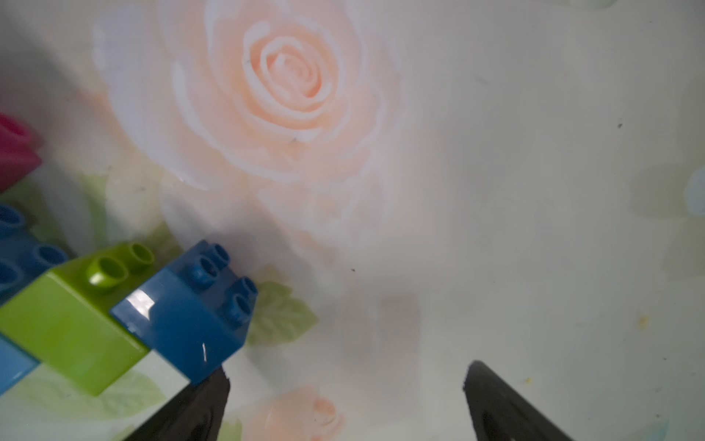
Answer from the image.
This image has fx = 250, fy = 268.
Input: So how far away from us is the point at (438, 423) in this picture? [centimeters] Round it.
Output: 15 cm
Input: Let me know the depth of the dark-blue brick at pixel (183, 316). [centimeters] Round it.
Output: 7 cm
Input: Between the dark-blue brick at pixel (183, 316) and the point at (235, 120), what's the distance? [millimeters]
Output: 67 mm
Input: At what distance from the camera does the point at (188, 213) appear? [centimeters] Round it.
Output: 10 cm
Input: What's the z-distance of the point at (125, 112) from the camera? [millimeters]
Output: 87 mm
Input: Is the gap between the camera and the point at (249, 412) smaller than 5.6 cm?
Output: no
